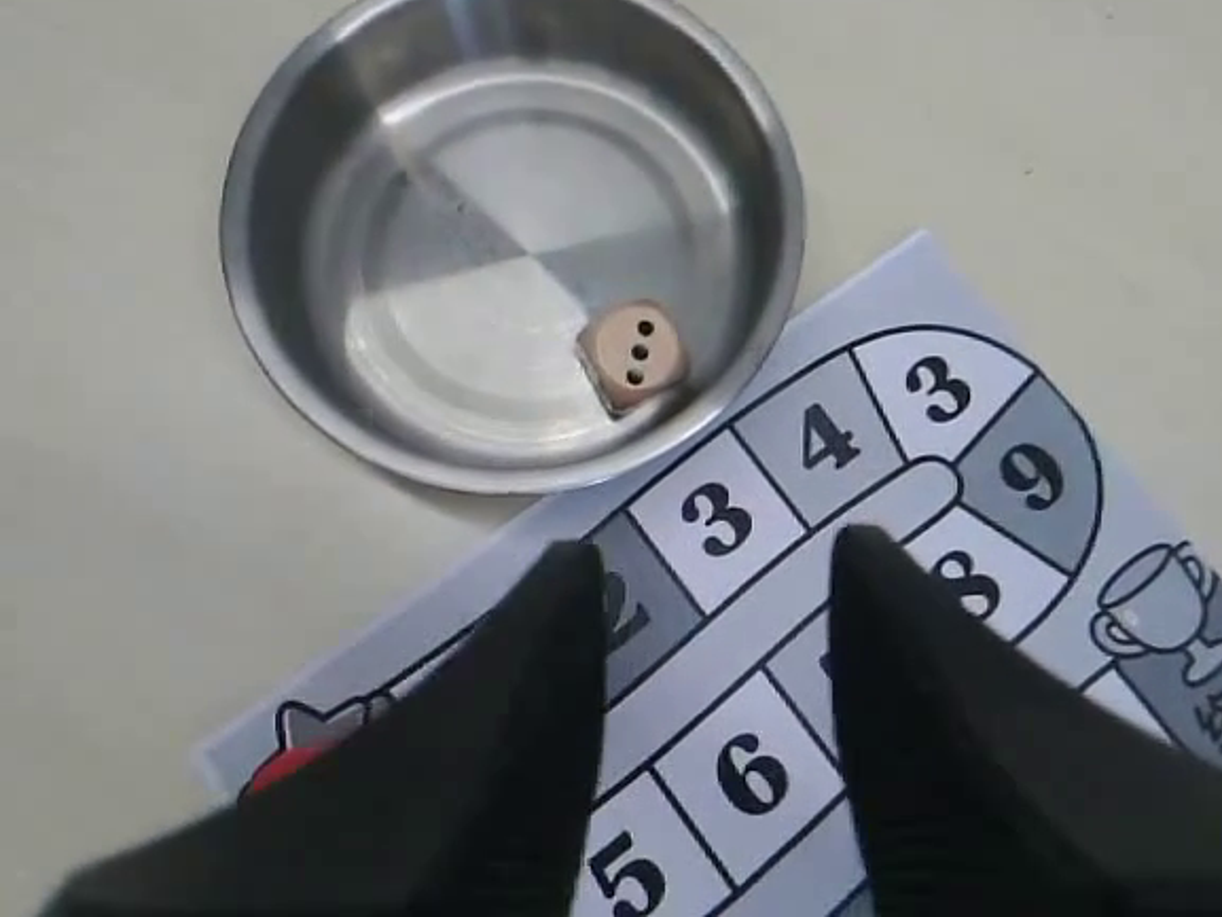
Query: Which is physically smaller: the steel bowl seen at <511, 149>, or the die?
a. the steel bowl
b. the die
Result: b.
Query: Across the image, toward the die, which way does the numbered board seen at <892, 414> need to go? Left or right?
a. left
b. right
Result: a.
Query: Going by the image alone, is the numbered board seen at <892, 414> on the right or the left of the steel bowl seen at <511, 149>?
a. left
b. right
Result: b.
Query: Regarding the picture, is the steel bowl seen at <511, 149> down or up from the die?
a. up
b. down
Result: a.
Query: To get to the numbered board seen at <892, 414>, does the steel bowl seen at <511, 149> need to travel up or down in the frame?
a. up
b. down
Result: b.
